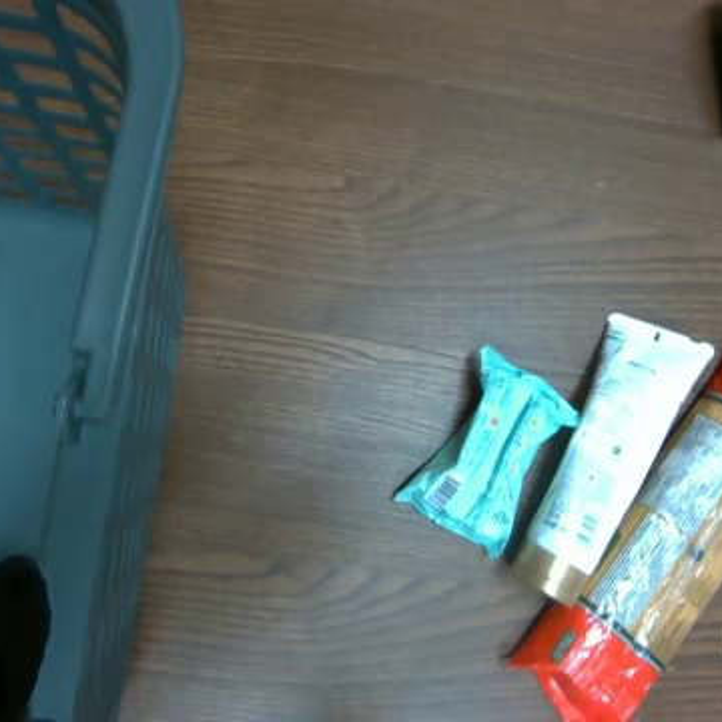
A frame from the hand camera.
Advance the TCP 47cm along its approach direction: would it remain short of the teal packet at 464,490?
no

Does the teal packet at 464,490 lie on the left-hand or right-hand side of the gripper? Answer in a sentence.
In this image, the teal packet at 464,490 sits on the gripper's right.

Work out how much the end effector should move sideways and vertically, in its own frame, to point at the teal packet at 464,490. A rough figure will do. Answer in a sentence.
The sideways and vertical offset from the gripper's axis to the teal packet at 464,490 is 6cm right and 20cm down.

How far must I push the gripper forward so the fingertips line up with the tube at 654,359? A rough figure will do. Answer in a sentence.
The axial distance from the jaws to the tube at 654,359 is 35cm.

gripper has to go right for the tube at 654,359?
yes

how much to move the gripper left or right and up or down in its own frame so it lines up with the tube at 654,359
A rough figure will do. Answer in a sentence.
In the gripper's frame, pointing the fingers straight at the tube at 654,359 calls for a shift of 20cm right and 13cm down.

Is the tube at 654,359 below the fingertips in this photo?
No.

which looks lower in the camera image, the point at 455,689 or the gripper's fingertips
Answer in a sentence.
In the camera image, the point at 455,689 appears lower than the gripper's fingertips.

